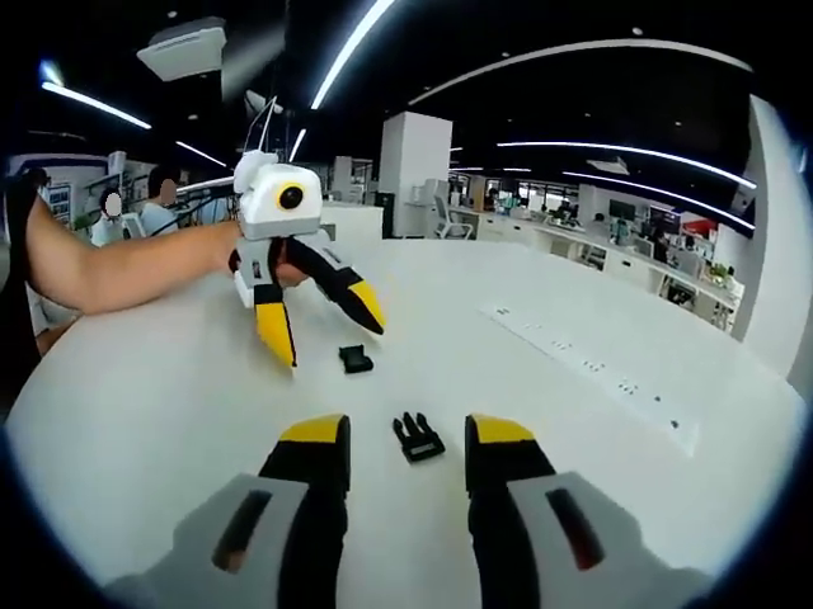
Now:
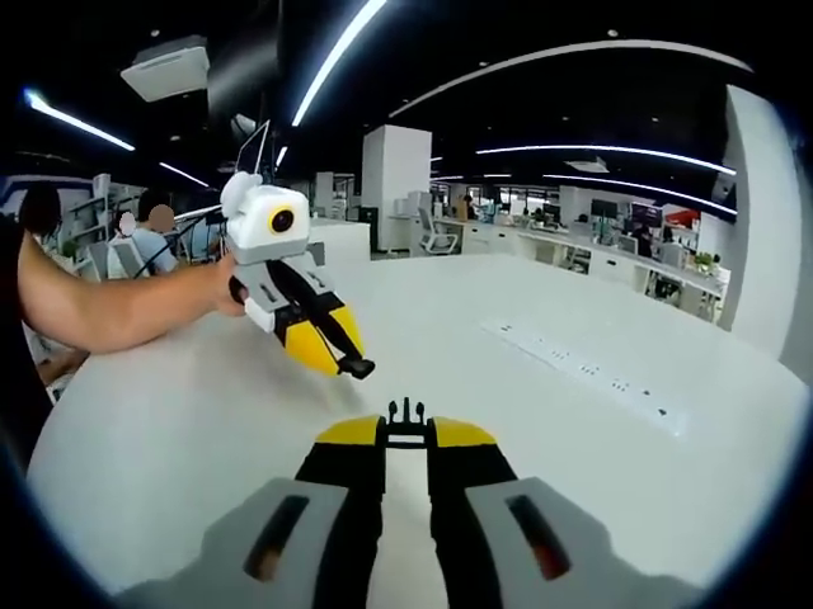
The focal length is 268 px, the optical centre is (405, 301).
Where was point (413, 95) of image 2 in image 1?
[434, 83]
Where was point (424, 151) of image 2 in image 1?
[445, 140]
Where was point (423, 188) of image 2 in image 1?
[441, 177]
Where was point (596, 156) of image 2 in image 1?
[616, 157]
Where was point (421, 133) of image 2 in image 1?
[441, 122]
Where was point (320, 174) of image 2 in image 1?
[339, 158]
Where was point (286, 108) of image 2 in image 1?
[305, 91]
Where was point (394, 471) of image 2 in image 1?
hidden
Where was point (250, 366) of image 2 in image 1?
[222, 331]
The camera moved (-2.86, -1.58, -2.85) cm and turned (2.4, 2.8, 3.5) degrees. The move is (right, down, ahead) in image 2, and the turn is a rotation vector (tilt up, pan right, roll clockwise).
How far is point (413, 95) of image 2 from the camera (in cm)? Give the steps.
Same point in image 1: (434, 83)
Lens distortion: too large to triangulate
Estimated depth ≈ 305.9 cm
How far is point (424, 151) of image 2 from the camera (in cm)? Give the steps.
Same point in image 1: (445, 140)
Lens distortion: too large to triangulate
Estimated depth ≈ 456.7 cm
